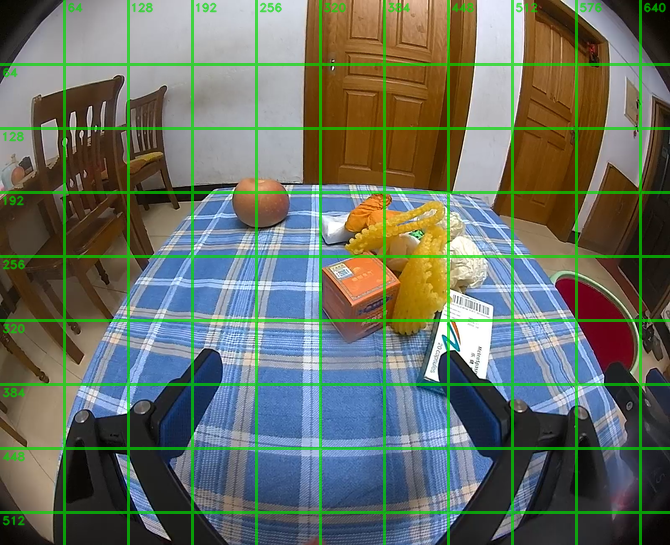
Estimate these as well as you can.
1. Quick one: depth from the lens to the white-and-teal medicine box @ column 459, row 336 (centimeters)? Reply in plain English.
The white-and-teal medicine box @ column 459, row 336 sits 18.0 centimeters from the camera.
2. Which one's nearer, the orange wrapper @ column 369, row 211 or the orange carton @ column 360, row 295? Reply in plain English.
The nearer to the camera, of the orange wrapper @ column 369, row 211 and the orange carton @ column 360, row 295, is the orange carton.
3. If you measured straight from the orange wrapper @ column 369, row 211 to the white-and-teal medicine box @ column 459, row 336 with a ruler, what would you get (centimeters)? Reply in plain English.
The orange wrapper @ column 369, row 211 and the white-and-teal medicine box @ column 459, row 336 are 15.7 centimeters apart.
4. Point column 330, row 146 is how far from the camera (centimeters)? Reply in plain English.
In this image, the depth of point column 330, row 146 is roughly 162.5 centimeters.
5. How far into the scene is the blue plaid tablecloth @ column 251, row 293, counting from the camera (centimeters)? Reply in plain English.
The z-distance from the camera to the blue plaid tablecloth @ column 251, row 293 is 24.2 centimeters.
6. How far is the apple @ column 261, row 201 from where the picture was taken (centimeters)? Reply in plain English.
The z-distance from the camera to the apple @ column 261, row 201 is 30.0 centimeters.
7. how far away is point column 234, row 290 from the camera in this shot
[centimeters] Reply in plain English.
The estimated depth of point column 234, row 290 from the camera is 24.5 centimeters.
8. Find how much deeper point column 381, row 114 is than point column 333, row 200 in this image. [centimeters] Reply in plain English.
Taking point column 333, row 200 as the reference, point column 381, row 114 is farther away by 103.1 centimeters.
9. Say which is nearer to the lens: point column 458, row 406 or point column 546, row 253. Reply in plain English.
Of point column 458, row 406 and point column 546, row 253, the one in front from the camera's view is point column 458, row 406.
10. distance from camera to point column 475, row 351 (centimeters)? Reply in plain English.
The photo places point column 475, row 351 at a depth of 17.1 centimeters.
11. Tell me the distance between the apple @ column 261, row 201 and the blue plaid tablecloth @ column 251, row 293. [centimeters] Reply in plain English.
The direct distance between the apple @ column 261, row 201 and the blue plaid tablecloth @ column 251, row 293 works out to 12.4 centimeters.
